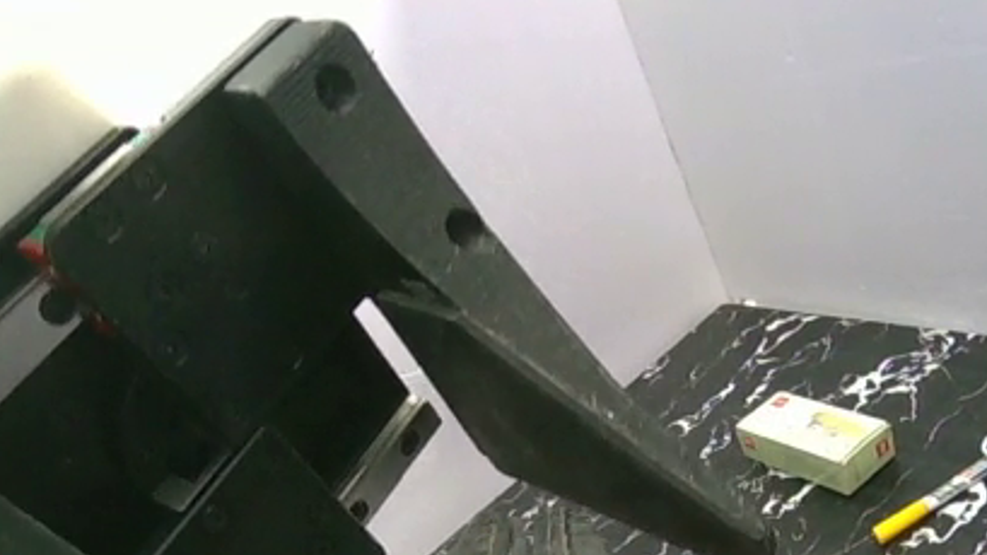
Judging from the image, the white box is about 11 centimetres long.
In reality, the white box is 6 centimetres wide.
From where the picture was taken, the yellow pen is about 65 centimetres away.
